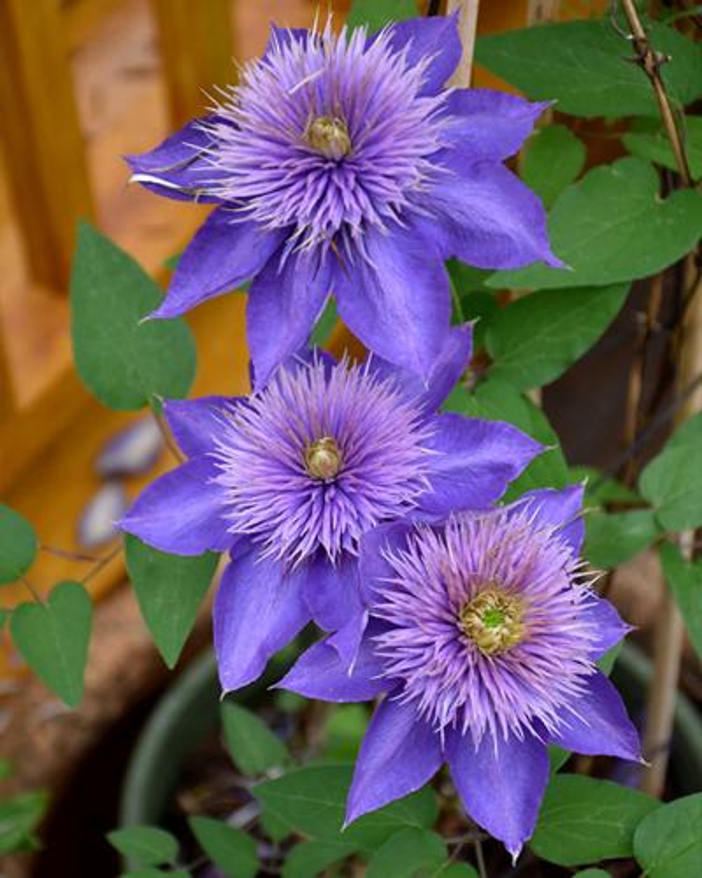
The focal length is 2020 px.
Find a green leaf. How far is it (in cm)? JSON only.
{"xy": [123, 331], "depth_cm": 67.7}
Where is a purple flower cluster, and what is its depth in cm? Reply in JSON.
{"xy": [374, 425], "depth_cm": 56.6}
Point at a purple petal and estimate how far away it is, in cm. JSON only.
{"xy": [397, 297], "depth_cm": 54.0}
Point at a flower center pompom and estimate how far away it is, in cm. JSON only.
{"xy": [327, 137], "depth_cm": 53.9}
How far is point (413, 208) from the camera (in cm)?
54.7
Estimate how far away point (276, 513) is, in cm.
56.7
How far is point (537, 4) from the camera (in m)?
0.684
